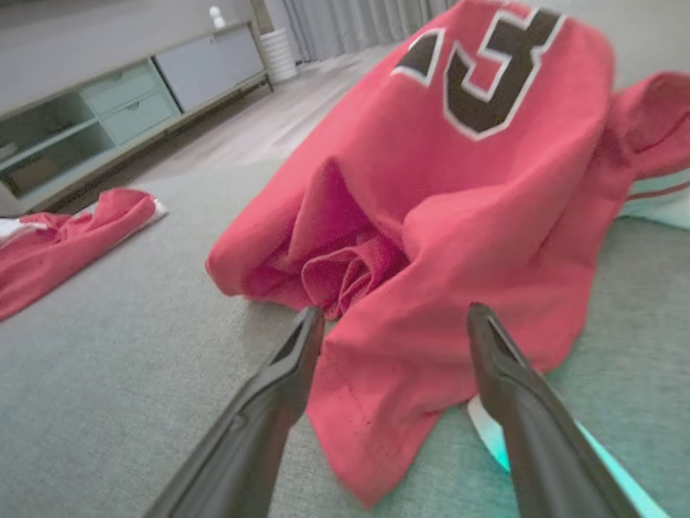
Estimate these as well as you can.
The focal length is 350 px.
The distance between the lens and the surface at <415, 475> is 4 inches.
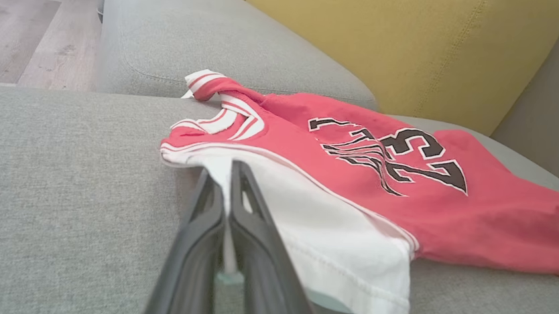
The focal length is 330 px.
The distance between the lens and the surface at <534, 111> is 33 inches.
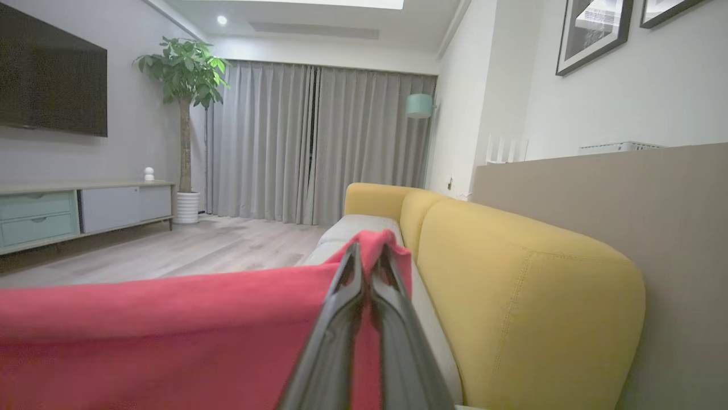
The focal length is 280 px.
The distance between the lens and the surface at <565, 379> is 22 inches.
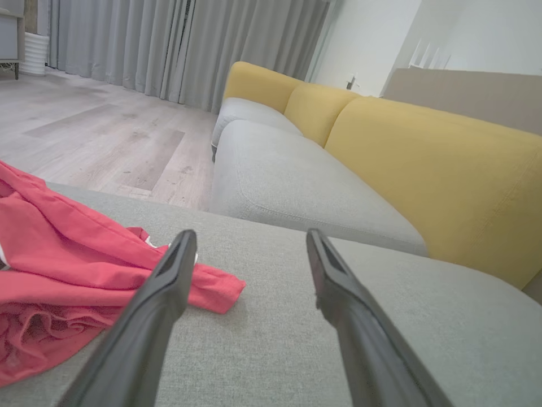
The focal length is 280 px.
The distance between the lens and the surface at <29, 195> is 9 inches.
